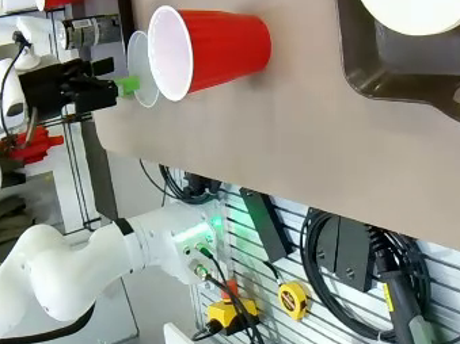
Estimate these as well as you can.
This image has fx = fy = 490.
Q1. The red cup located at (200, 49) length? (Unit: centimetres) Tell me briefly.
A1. around 12.9 cm

